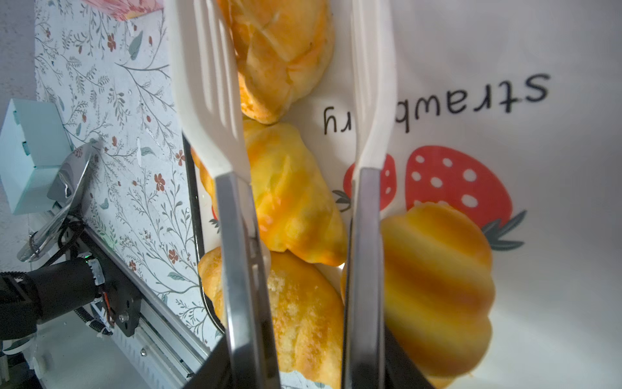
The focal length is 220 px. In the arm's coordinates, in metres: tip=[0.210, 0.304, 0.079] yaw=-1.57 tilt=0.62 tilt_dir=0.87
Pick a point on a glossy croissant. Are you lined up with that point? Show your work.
Glossy croissant: pixel (299, 218)
Spot straight below the gripper: (340, 271)
Offset right in the image ≈ -0.016 m
Offset up in the image ≈ 0.033 m
Image right, in the arm's axes = (cos(yaw), sin(yaw)) = (cos(-1.57), sin(-1.57)) = (0.001, -1.000)
Image up, in the arm's axes = (-sin(yaw), cos(yaw)) = (1.000, 0.001)
Move = offset right × image right + offset up × image up = -0.016 × (0.001, -1.000) + 0.033 × (1.000, 0.001) = (0.033, 0.016) m
Goal = tip + move = (0.210, 0.304) + (0.033, 0.016) = (0.243, 0.320) m
Length of the move = √(0.033² + 0.016²) = 0.037 m
Lined up (within 0.02 m)? 0.037 ≥ 0.02, so no
